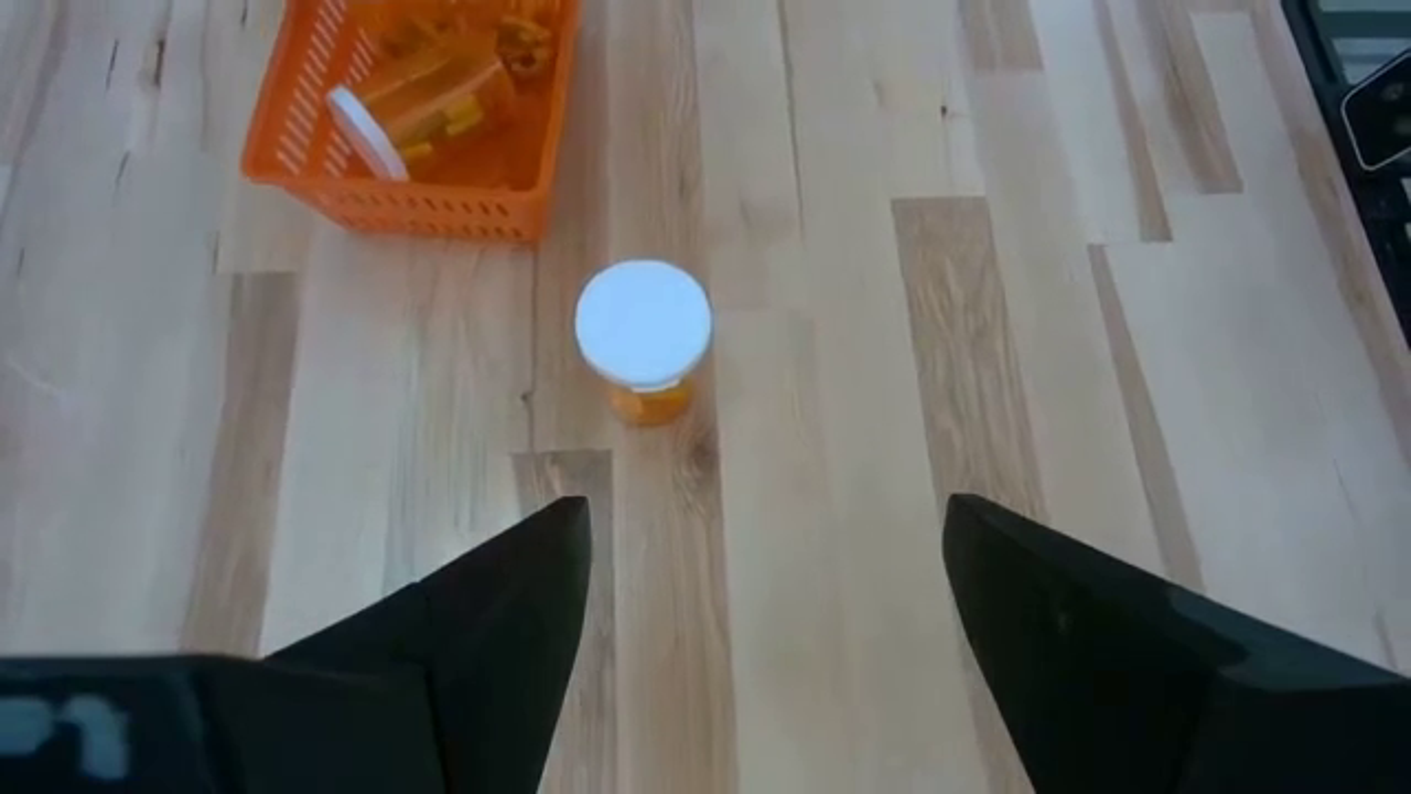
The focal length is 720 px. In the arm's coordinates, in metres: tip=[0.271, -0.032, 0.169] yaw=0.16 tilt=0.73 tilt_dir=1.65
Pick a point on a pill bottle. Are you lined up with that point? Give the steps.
Pill bottle: pixel (433, 98)
Spot straight below the gripper: (709, 622)
Offset right in the image: about -0.123 m
Offset up in the image: about 0.215 m
Image right, in the arm's axes = (cos(yaw), sin(yaw)) = (cos(0.16), sin(0.16)) = (0.987, 0.159)
Image up, in the arm's axes = (-sin(yaw), cos(yaw)) = (-0.159, 0.987)
Move = offset right * image right + offset up * image up = -0.123 * (0.987, 0.159) + 0.215 * (-0.159, 0.987) = (-0.156, 0.193) m
Goal = tip + move = (0.271, -0.032) + (-0.156, 0.193) = (0.115, 0.161) m
Length of the move = sqrt((-0.156)^2 + 0.193^2) = 0.248 m
Lined up (within 0.02 m)? 0.248 >= 0.02, so no
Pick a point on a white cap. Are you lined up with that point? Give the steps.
White cap: pixel (644, 305)
Spot straight below the gripper: (709, 622)
Offset right in the image: about -0.026 m
Offset up in the image: about 0.096 m
Image right, in the arm's axes = (cos(yaw), sin(yaw)) = (cos(0.16), sin(0.16)) = (0.987, 0.159)
Image up, in the arm's axes = (-sin(yaw), cos(yaw)) = (-0.159, 0.987)
Move = offset right * image right + offset up * image up = -0.026 * (0.987, 0.159) + 0.096 * (-0.159, 0.987) = (-0.041, 0.091) m
Goal = tip + move = (0.271, -0.032) + (-0.041, 0.091) = (0.230, 0.059) m
Length of the move = sqrt((-0.041)^2 + 0.091^2) = 0.100 m
Lined up (within 0.02 m)? 0.100 >= 0.02, so no
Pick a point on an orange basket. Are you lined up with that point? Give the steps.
Orange basket: pixel (300, 157)
Spot straight below the gripper: (709, 622)
Offset right in the image: about -0.168 m
Offset up in the image: about 0.175 m
Image right, in the arm's axes = (cos(yaw), sin(yaw)) = (cos(0.16), sin(0.16)) = (0.987, 0.159)
Image up, in the arm's axes = (-sin(yaw), cos(yaw)) = (-0.159, 0.987)
Move = offset right * image right + offset up * image up = -0.168 * (0.987, 0.159) + 0.175 * (-0.159, 0.987) = (-0.194, 0.146) m
Goal = tip + move = (0.271, -0.032) + (-0.194, 0.146) = (0.077, 0.114) m
Length of the move = sqrt((-0.194)^2 + 0.146^2) = 0.243 m
Lined up (within 0.02 m)? 0.243 >= 0.02, so no
